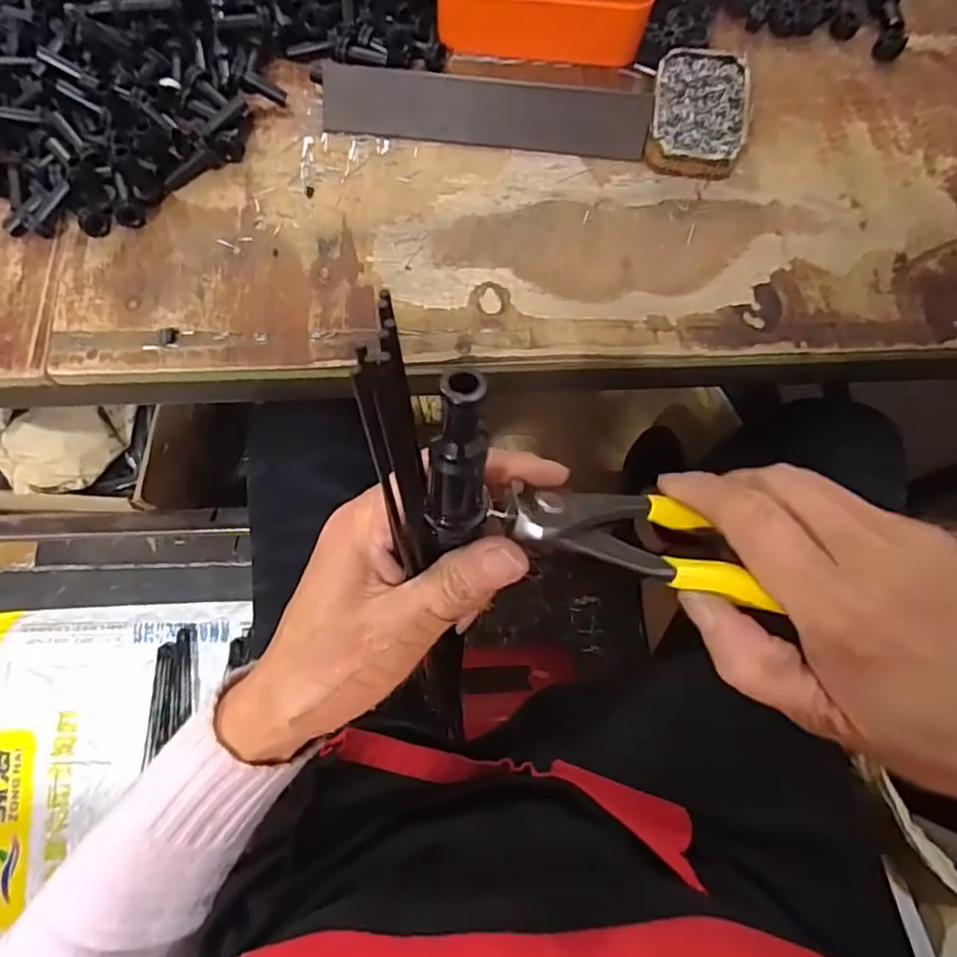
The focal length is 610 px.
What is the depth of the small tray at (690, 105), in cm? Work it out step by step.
Endpoints: (697, 48), (697, 177)
True size ≈ 8.6 cm
Size in pixels = 177 - 48 = 129 px
Depth = focal length * true size / size in pixels = 610 * 8.6 / 129 = 40.7 cm
